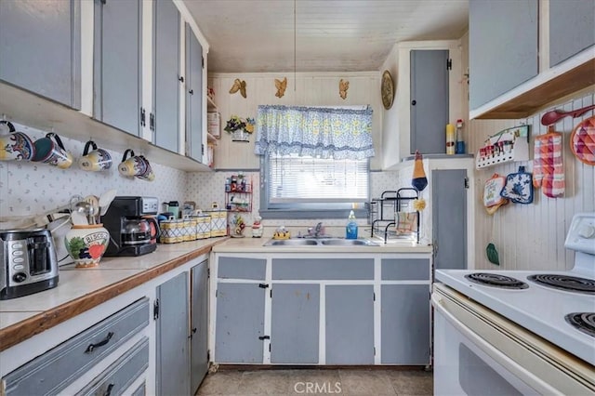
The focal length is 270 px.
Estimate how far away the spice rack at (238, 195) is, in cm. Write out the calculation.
Endpoints: (240, 173), (240, 211)
Physical span ≈ 38.1 cm
Span in the image = 211 − 173 = 38 px
Distance = focal length × physical span / span in the image = 270 × 38.1 / 38 = 270.7 cm
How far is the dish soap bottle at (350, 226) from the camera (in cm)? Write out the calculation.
Endpoints: (352, 209), (351, 239)
Physical span ≈ 26.7 cm
Span in the image = √((352 − 351)² + (239 − 209)²) = 30 px
Distance = focal length × physical span / span in the image = 270 × 26.7 / 30 = 240.3 cm
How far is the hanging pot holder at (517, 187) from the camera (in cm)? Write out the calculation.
Endpoints: (519, 165), (519, 203)
Physical span ≈ 21.7 cm
Span in the image = 203 − 165 = 38 px
Distance = focal length × physical span / span in the image = 270 × 21.7 / 38 = 154.2 cm
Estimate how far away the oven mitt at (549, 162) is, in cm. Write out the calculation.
Endpoints: (550, 127), (549, 197)
Physical span ≈ 34.8 cm
Span in the image = √((550 − 549)² + (197 − 127)²) = 70 px
Distance = focal length × physical span / span in the image = 270 × 34.8 / 70 = 134.2 cm
